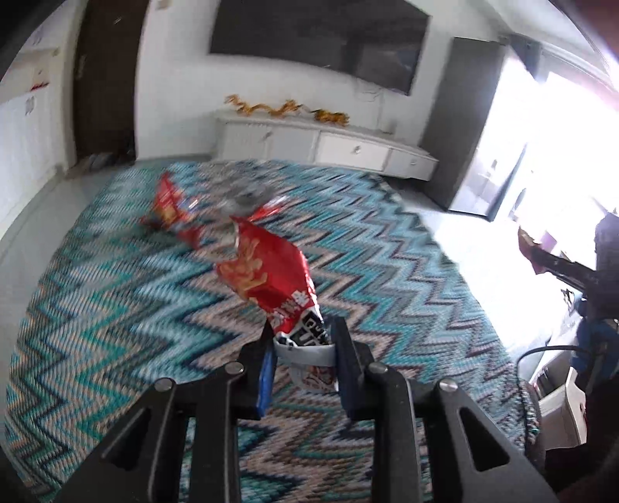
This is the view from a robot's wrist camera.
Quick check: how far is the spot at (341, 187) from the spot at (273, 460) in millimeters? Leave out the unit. 431
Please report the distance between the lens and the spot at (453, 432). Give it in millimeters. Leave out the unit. 42
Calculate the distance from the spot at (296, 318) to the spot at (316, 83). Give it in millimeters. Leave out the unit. 1773
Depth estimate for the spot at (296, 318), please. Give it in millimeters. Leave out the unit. 99
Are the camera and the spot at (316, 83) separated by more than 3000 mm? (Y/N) N.
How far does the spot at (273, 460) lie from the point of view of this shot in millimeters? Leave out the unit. 115
